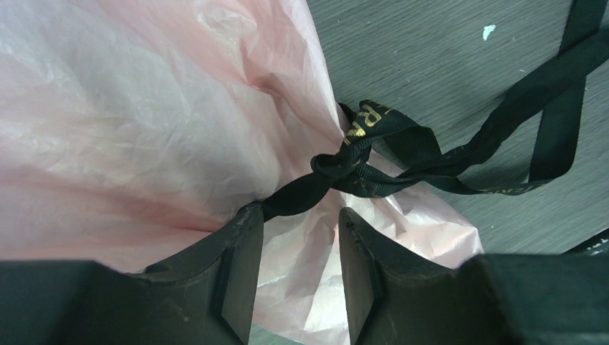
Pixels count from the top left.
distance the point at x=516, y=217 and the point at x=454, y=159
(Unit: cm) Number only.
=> 10.1
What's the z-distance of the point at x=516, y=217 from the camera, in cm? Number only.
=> 23.4
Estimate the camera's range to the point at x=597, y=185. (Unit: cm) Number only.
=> 24.2
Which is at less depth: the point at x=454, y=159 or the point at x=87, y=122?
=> point at x=87, y=122
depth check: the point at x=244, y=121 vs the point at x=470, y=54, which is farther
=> point at x=470, y=54
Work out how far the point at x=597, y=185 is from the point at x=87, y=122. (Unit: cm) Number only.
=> 33.4
